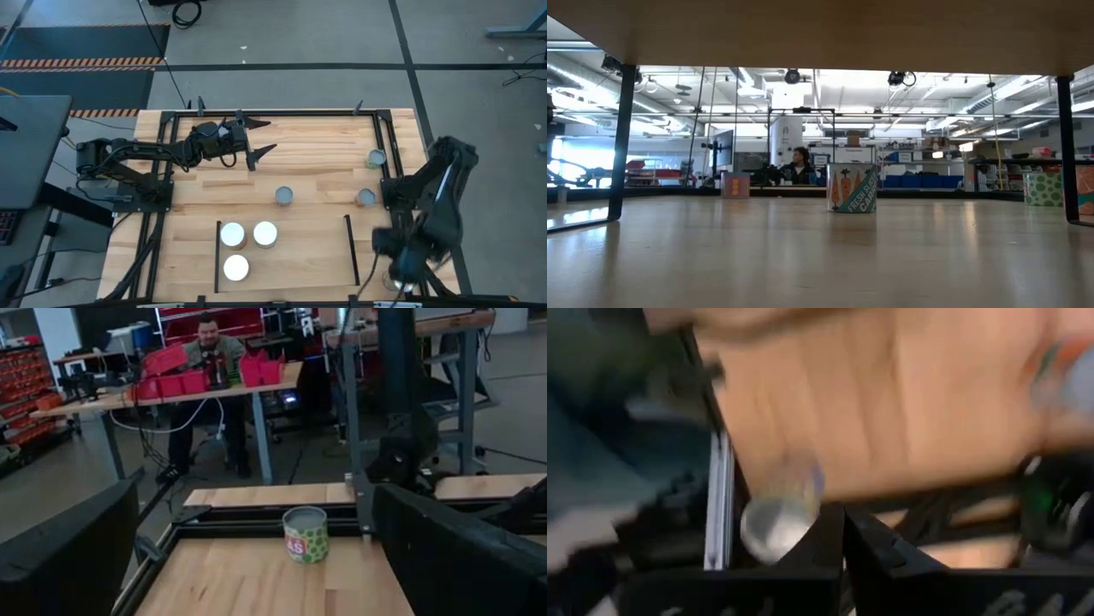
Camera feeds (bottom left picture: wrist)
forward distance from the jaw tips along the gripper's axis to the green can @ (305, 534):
36 cm
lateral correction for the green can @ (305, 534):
right 9 cm
